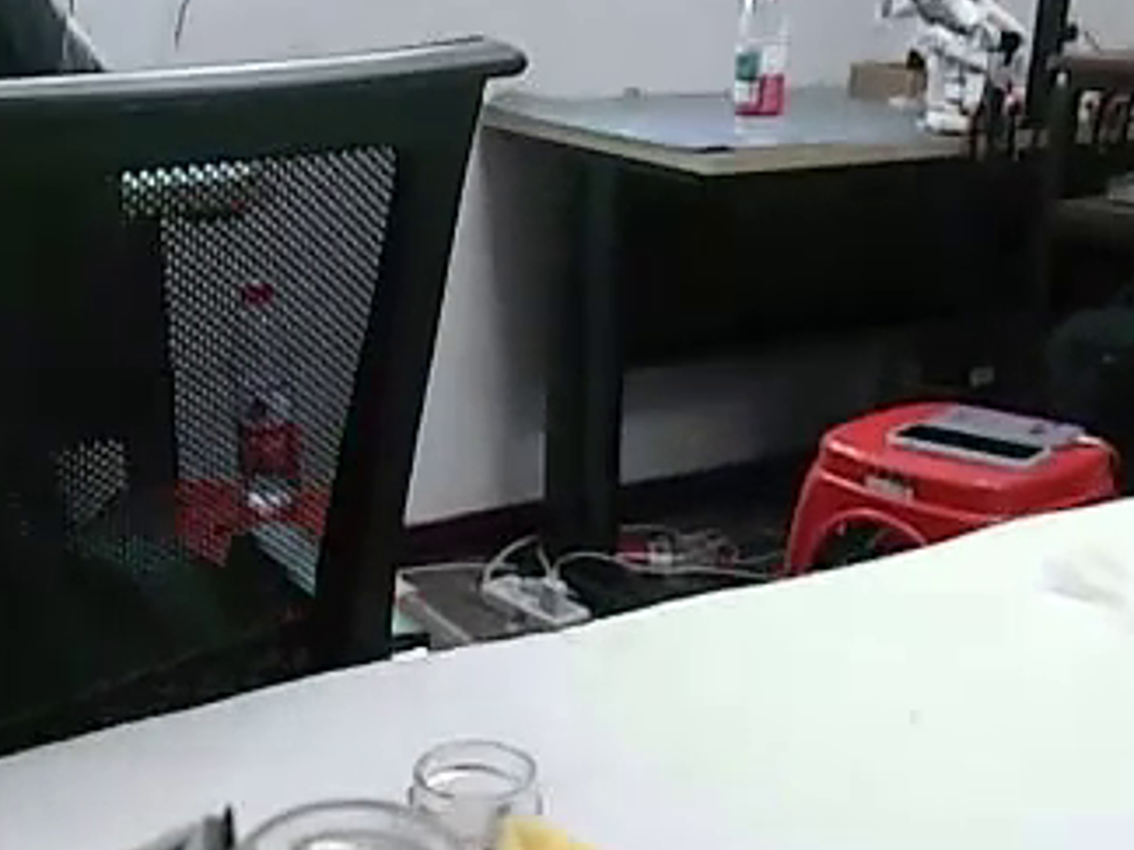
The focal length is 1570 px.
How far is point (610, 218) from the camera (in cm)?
239.3
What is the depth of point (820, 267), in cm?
248.8
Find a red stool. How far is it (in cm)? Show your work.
Pixel: (925, 473)
Edges: (798, 504), (1087, 434)
Apparent span = sqrt((1087 - 798)**2 + (504 - 434)**2) = 297 px
Real span ~ 34.0 cm
Distance = focal length * real span / apparent span = 1570 * 34.0 / 297 = 179.7 cm
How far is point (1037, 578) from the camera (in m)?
0.59
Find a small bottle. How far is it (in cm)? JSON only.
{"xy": [271, 445], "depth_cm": 69.8}
